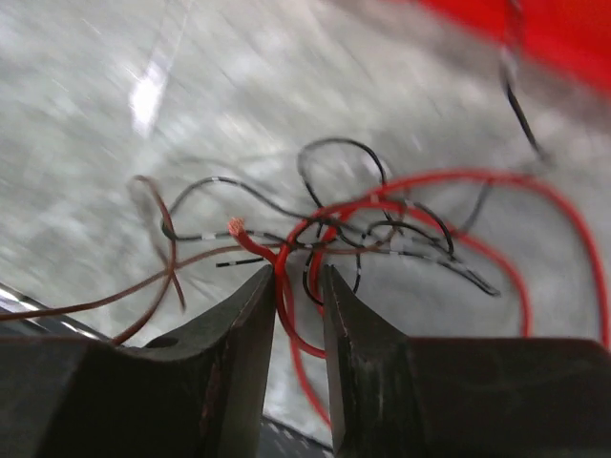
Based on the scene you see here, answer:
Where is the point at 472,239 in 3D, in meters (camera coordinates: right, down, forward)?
(0.059, 0.005, 0.138)

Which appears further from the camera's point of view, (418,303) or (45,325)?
(45,325)

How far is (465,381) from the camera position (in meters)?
0.031

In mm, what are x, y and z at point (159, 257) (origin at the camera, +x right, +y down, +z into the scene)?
(-66, 13, 161)

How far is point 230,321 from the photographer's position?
0.291ft

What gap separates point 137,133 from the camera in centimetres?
14.2

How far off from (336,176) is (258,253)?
44 millimetres

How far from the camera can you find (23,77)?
0.141m

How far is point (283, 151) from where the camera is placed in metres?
0.137

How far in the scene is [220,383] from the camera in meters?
0.067

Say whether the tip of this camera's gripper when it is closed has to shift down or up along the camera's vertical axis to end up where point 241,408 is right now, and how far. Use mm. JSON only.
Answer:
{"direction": "down", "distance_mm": 23}

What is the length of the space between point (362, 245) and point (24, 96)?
143 mm

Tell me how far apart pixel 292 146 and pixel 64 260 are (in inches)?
4.71

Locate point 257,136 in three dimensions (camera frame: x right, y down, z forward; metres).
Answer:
(-0.020, -0.033, 0.136)

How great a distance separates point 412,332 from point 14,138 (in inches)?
7.15

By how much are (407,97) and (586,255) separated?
0.086 metres

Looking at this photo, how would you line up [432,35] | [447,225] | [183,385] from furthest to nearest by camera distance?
1. [447,225]
2. [432,35]
3. [183,385]

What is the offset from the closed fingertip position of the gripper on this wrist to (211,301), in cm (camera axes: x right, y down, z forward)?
(-3.9, 1.5, 1.6)

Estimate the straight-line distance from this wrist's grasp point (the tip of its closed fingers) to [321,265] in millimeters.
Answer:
9

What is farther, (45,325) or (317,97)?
(45,325)

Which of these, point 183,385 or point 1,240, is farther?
point 1,240

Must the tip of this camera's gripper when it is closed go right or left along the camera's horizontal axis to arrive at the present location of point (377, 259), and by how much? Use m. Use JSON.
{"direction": "right", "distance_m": 0.031}

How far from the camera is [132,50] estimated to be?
0.432 ft

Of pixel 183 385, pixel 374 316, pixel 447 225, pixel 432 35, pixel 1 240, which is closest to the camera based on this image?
pixel 183 385

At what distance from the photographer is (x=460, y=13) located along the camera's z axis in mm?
86

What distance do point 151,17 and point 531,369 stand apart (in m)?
0.147

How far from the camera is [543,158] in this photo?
4.90 inches
